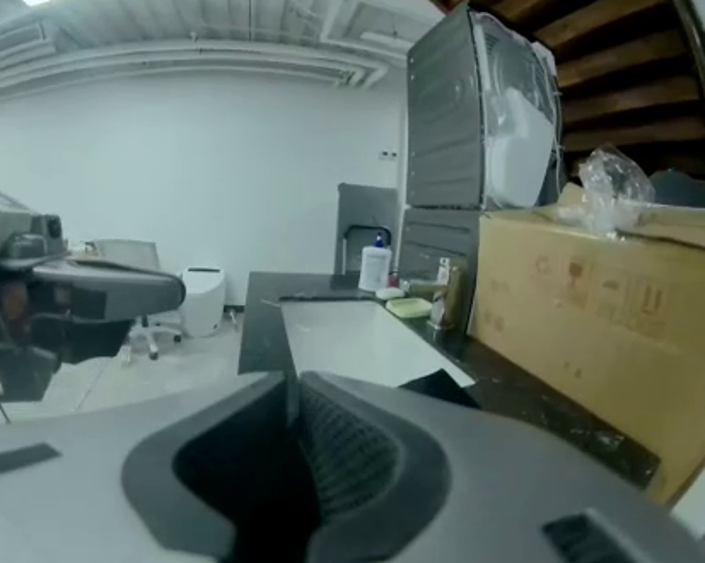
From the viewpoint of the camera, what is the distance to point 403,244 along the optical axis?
134.7cm

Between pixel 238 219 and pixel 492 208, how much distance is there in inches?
85.95

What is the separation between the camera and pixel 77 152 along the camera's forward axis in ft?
4.760

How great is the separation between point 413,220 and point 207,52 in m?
2.374

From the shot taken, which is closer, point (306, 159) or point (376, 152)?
point (306, 159)

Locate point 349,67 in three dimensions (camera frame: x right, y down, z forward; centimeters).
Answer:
(7.4, -208.2, 204.0)

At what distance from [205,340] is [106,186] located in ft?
6.187

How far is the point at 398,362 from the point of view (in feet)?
1.622

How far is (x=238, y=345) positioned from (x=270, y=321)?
5.744 feet

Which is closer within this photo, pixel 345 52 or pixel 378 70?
pixel 345 52

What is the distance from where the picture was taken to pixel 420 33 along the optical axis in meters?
1.716

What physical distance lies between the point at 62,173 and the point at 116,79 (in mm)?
1199

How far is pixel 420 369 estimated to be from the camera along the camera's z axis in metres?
0.486

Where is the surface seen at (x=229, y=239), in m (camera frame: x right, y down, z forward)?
(-1.206, -0.401, 2.310)

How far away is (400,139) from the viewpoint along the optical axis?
9.106ft

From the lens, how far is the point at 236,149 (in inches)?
83.63

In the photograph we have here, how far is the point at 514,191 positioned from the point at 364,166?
211.9 centimetres

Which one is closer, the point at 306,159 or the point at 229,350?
the point at 229,350

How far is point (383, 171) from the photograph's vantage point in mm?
2784

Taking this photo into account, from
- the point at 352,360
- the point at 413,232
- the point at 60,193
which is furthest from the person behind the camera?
the point at 60,193

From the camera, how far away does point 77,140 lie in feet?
4.642

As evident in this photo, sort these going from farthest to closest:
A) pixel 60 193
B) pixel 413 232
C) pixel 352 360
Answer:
pixel 60 193 → pixel 413 232 → pixel 352 360

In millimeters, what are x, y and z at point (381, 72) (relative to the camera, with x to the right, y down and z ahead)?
(400, -2060, 2125)
